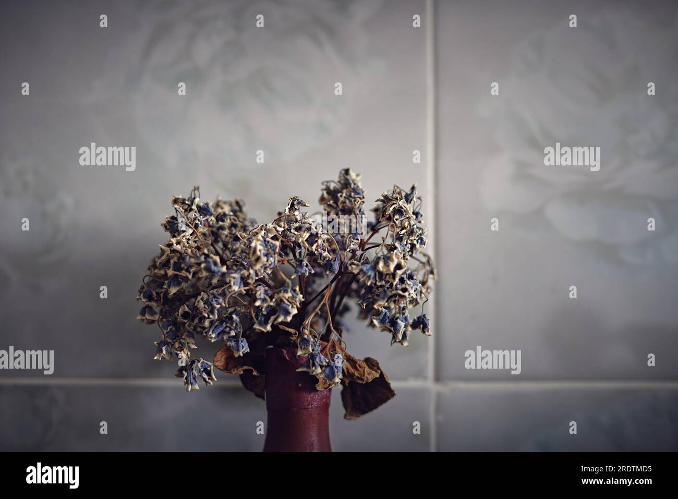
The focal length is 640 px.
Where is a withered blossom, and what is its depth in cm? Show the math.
Pixel: (289, 287)
Opposite edges: (139, 299), (434, 275)
Size in pixels = sqrt((434 - 139)^2 + (299 - 275)^2) = 296 px
Actual size: about 17.1 cm
Depth = focal length * actual size / size in pixels = 640 * 17.1 / 296 = 37.0 cm
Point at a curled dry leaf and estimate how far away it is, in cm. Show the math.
Pixel: (366, 392)
Opposite edges: (343, 417), (384, 374)
Size in pixels = sqrt((384 - 343)^2 + (417 - 374)^2) = 59 px
Actual size: about 3.7 cm
Depth = focal length * actual size / size in pixels = 640 * 3.7 / 59 = 40.1 cm
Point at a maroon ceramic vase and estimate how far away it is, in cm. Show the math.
Pixel: (293, 406)
Opposite edges: (280, 348), (305, 451)
Size in pixels = sqrt((305 - 280)^2 + (451 - 348)^2) = 106 px
Actual size: about 6.1 cm
Depth = focal length * actual size / size in pixels = 640 * 6.1 / 106 = 36.8 cm
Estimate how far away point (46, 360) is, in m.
0.47
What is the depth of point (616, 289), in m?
0.47
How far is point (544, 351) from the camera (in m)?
0.47
